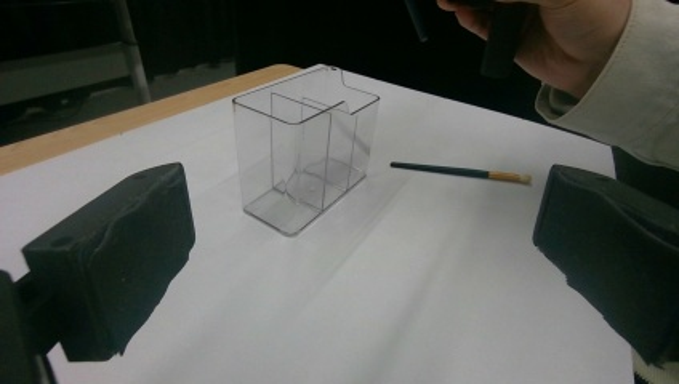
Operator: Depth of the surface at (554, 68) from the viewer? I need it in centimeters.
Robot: Maybe 27.3 centimeters.
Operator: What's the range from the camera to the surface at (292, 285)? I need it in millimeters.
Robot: It's roughly 247 millimeters from the lens.
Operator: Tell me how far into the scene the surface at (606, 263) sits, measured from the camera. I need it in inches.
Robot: Estimated at 2.7 inches.
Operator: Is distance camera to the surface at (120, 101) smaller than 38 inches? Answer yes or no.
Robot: no
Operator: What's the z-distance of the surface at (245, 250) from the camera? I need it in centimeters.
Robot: About 27.0 centimeters.
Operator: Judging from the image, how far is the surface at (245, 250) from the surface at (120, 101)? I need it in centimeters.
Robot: Roughly 213.2 centimeters.
